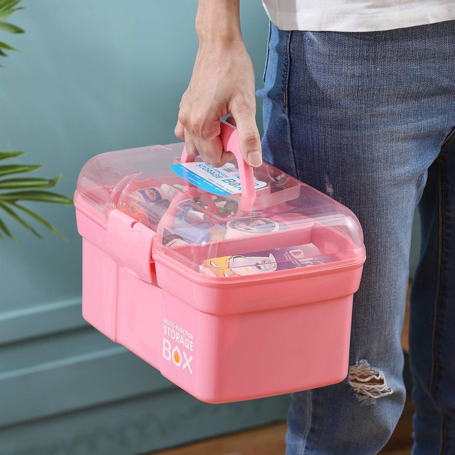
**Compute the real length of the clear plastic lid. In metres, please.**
0.267 m

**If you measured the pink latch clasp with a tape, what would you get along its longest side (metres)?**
0.074 m

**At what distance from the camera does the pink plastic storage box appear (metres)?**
0.782 m

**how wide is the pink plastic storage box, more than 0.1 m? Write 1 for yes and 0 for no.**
1

